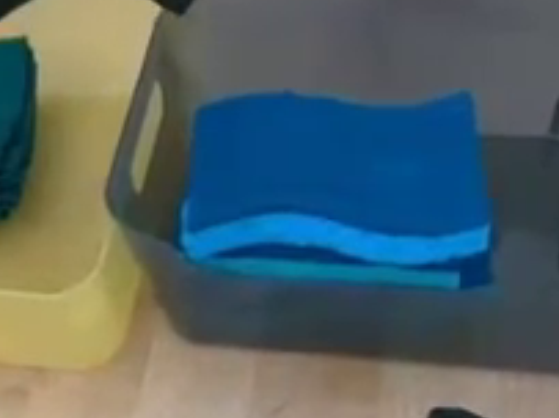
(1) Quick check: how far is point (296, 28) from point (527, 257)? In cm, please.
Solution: roughly 13.7 cm
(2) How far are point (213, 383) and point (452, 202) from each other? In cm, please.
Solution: roughly 11.9 cm
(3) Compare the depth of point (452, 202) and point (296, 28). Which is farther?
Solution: point (296, 28)
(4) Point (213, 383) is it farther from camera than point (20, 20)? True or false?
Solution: false
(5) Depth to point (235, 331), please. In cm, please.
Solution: roughly 35.8 cm
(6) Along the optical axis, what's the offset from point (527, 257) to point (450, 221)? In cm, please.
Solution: roughly -7.7 cm
